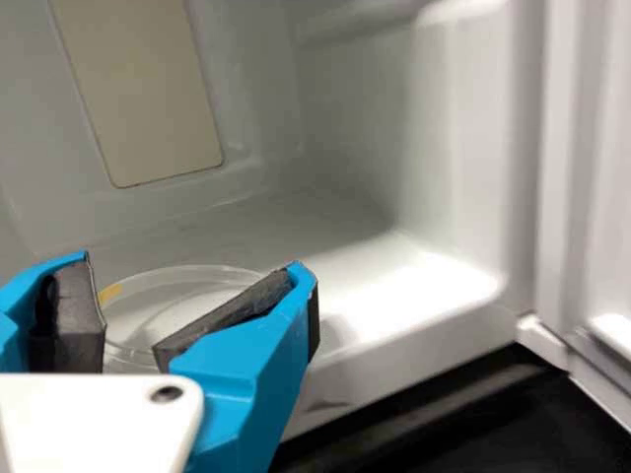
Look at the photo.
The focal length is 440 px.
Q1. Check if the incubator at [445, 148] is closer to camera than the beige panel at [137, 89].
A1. Yes.

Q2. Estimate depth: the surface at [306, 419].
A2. About 20.7 cm.

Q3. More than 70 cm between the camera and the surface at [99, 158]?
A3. No.

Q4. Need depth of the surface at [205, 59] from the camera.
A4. About 40.1 cm.

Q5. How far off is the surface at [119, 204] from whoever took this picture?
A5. About 41.9 cm.

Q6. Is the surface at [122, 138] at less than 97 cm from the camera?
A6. Yes.

